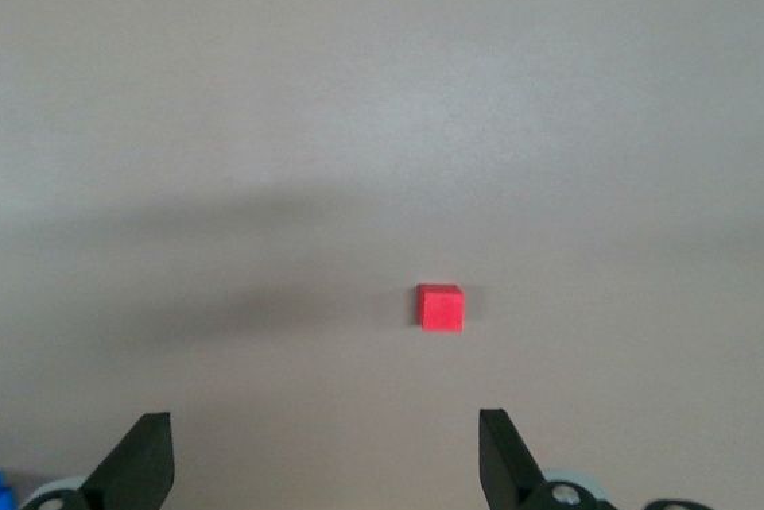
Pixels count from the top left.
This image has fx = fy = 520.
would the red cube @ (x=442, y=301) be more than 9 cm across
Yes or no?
no
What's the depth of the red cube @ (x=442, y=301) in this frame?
46.3 cm
